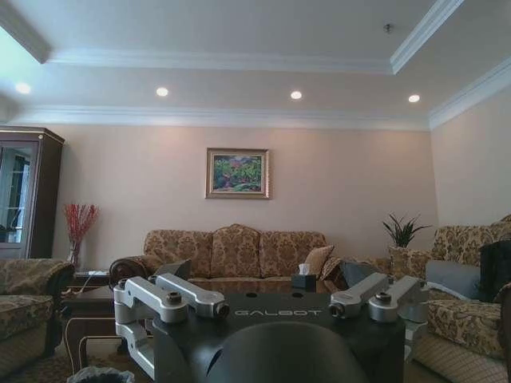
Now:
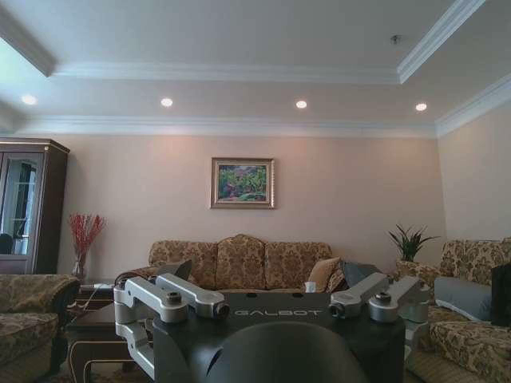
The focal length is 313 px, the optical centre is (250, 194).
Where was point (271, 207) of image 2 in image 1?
[266, 197]
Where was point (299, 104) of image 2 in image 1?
[293, 95]
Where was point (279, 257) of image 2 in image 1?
[274, 246]
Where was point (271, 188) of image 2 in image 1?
[265, 179]
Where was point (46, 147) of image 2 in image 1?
[41, 135]
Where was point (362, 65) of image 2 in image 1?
[355, 55]
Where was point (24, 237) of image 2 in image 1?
[18, 226]
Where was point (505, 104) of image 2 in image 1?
[495, 94]
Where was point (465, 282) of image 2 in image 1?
[455, 264]
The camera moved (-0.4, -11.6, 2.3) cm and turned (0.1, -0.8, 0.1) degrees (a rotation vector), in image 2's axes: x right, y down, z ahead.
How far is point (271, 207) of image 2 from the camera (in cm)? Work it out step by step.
Match in image 1: (266, 197)
Lens distortion: small
Without the rotation = (266, 197) rotated by (-0.1, 0.8, -0.1) degrees = (270, 198)
Shift in y = 198 − 207 = -9 px, too small to triangulate
Depth by eye ≈ 382.9 cm
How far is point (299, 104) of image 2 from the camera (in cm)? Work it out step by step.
Match in image 1: (293, 95)
Lens distortion: small
Without the rotation = (293, 95) rotated by (-0.1, 0.8, -0.1) degrees = (297, 95)
Shift in y = 95 − 104 = -9 px, too small to triangulate
Depth by eye ≈ 357.9 cm
